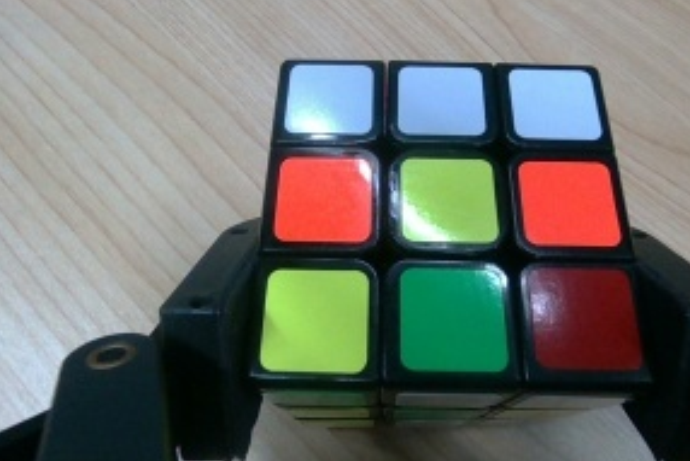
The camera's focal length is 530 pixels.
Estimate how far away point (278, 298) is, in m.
0.073
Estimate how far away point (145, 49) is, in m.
0.168
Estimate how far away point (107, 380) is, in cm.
6.1
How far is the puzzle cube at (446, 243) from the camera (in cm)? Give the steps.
True size ~ 5.4 cm
Endpoints: (261, 243), (630, 243)
Size in the image = 630 - 261 = 369 px
Distance from the camera = focal length * true size / size in the image = 530 * 5.4 / 369 = 7.8 cm
